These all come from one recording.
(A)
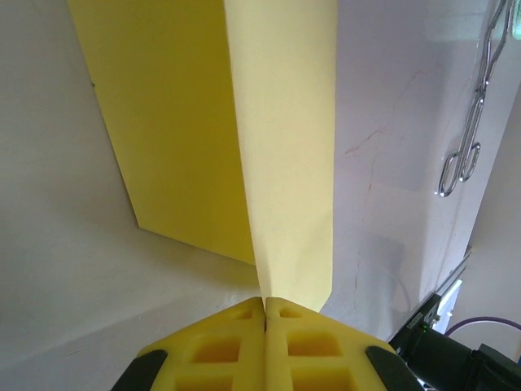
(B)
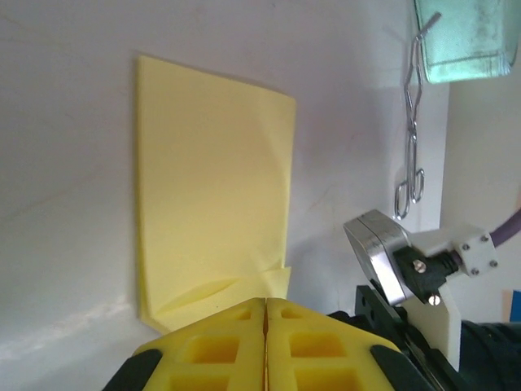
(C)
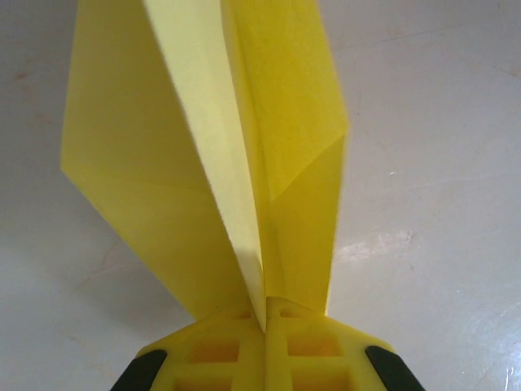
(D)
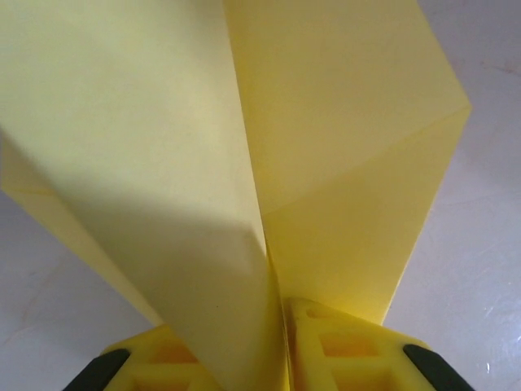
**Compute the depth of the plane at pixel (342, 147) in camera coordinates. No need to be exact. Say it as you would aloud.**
Nine centimetres.

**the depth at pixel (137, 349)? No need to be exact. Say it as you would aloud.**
Six centimetres.

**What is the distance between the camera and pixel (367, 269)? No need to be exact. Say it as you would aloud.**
Ten centimetres.

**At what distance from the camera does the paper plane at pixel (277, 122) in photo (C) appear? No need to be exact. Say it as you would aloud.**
Ten centimetres.

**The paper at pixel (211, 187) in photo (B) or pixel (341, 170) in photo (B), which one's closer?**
The paper at pixel (211, 187) in photo (B).

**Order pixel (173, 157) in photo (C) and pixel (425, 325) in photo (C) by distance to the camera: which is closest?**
Pixel (173, 157) in photo (C).

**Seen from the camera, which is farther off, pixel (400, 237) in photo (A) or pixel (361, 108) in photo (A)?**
Pixel (400, 237) in photo (A).

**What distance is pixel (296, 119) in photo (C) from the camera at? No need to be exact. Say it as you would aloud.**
Ten centimetres.

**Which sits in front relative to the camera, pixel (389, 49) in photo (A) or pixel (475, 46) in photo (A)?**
Pixel (389, 49) in photo (A).

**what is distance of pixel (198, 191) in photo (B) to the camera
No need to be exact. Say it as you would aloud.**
Fourteen centimetres.

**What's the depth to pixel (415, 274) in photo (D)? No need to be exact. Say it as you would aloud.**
Ten centimetres.

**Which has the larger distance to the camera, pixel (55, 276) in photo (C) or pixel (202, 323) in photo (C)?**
Pixel (55, 276) in photo (C).

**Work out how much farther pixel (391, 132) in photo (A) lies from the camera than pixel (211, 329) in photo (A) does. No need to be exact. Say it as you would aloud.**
Thirteen centimetres.

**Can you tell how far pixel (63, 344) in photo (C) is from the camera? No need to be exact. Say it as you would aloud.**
Ten centimetres.

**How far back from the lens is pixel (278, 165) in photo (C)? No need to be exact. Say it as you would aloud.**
Ten centimetres.

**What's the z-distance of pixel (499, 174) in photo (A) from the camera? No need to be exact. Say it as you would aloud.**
Fifty-six centimetres.

